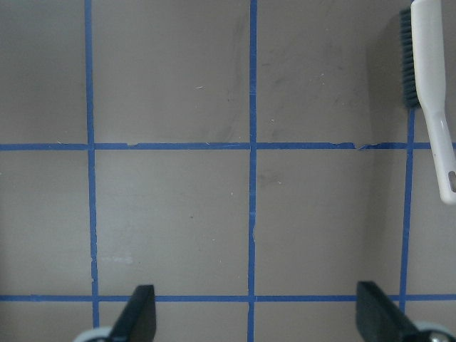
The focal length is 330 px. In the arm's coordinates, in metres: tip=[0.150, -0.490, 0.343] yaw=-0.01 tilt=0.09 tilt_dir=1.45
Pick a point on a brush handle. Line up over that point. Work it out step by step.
Brush handle: pixel (436, 121)
Spot straight below the gripper: (237, 206)
Gap right in the picture: about 0.264 m
Gap up in the picture: about 0.116 m
Picture right, in the arm's axes = (cos(yaw), sin(yaw)) = (cos(-0.01), sin(-0.01)) = (1.000, -0.010)
Picture up, in the arm's axes = (-sin(yaw), cos(yaw)) = (0.010, 1.000)
Move = gap right * picture right + gap up * picture up = 0.264 * (1.000, -0.010) + 0.116 * (0.010, 1.000) = (0.265, 0.113) m
Target = tip + move = (0.150, -0.490) + (0.265, 0.113) = (0.415, -0.377) m
Distance to move = sqrt(0.265^2 + 0.113^2) = 0.288 m
Already lined up (within 0.02 m)? 0.288 >= 0.02, so no
